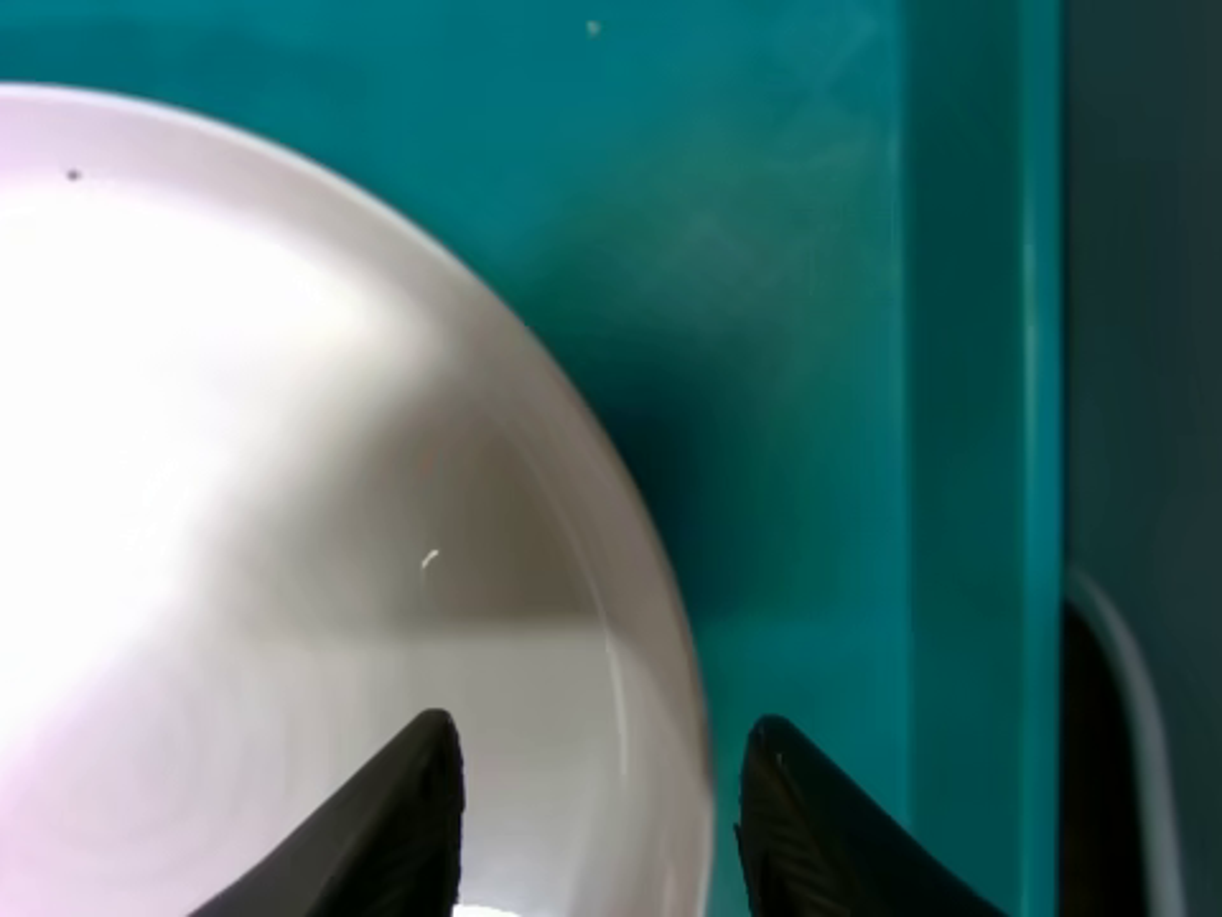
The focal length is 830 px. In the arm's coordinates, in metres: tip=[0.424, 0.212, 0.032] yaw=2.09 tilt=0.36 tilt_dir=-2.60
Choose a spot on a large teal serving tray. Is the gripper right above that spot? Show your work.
Large teal serving tray: at (739, 179)
Where the gripper would land: (600, 669)
Error right in the image: about 0.022 m
Error up in the image: about 0.074 m
Image right, in the arm's axes = (cos(yaw), sin(yaw)) = (cos(2.09), sin(2.09)) = (-0.496, 0.868)
Image up, in the arm's axes = (-sin(yaw), cos(yaw)) = (-0.868, -0.496)
Move = error right * image right + error up * image up = 0.022 * (-0.496, 0.868) + 0.074 * (-0.868, -0.496) = (-0.075, -0.018) m
Target = tip + move = (0.424, 0.212) + (-0.075, -0.018) = (0.349, 0.194) m
Length of the move = sqrt((-0.075)^2 + (-0.018)^2) = 0.077 m
Lined up (within 0.02 m)? 0.077 >= 0.02, so no
